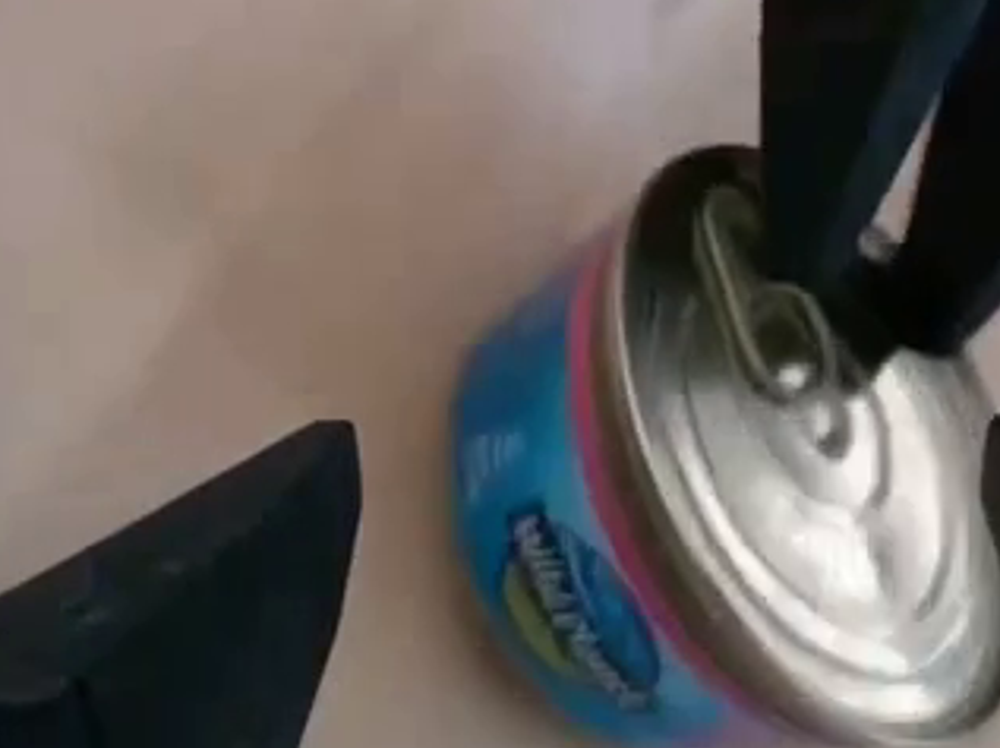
What's the grasp width for the can at column 736, row 575? Spell it out.
seventy-eight millimetres
Tell me the distance from the viewpoint to the can at column 736, row 575. Spell it out.
one hundred fourteen millimetres
